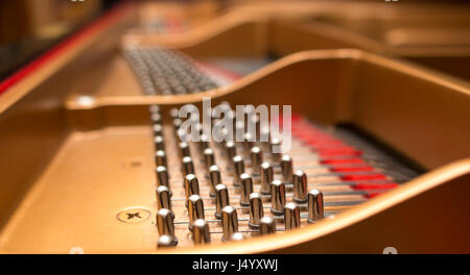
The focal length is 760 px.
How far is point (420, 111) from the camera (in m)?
0.584
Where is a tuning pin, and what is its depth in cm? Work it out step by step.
Pixel: (277, 197)
Endpoints: (277, 180), (277, 215)
Size in the image = 215 - 180 = 35 px
True size ≈ 2.3 cm
Distance = focal length * true size / size in the image = 760 * 2.3 / 35 = 49.9 cm
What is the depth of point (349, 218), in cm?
42.5
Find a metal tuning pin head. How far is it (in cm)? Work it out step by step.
Pixel: (255, 210)
Endpoints: (255, 228), (256, 193)
Size in the image = sqrt((256 - 255)^2 + (228 - 193)^2) = 35 px
True size ≈ 2.2 cm
Distance = focal length * true size / size in the image = 760 * 2.2 / 35 = 47.8 cm
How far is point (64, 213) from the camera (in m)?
0.511
